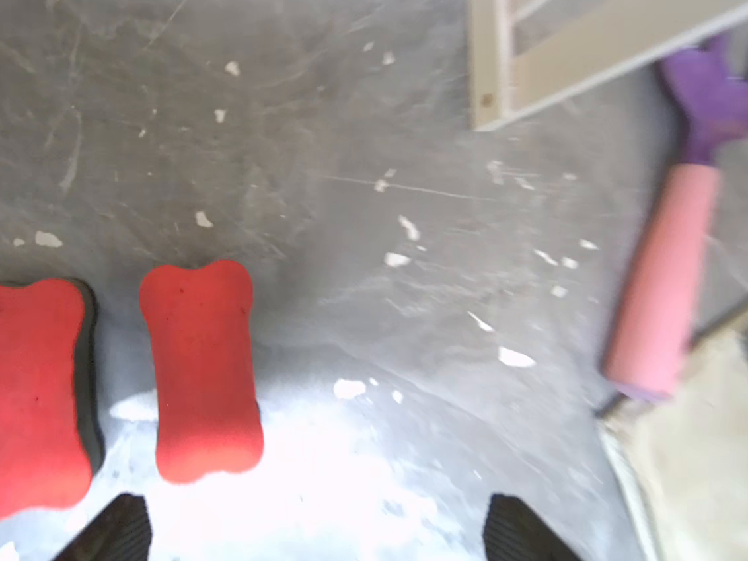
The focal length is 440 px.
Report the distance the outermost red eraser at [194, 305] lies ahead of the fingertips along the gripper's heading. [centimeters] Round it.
7
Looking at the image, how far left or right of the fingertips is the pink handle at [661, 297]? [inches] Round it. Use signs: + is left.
-6
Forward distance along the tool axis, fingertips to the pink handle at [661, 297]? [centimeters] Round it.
11
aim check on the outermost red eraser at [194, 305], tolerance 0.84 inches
No.
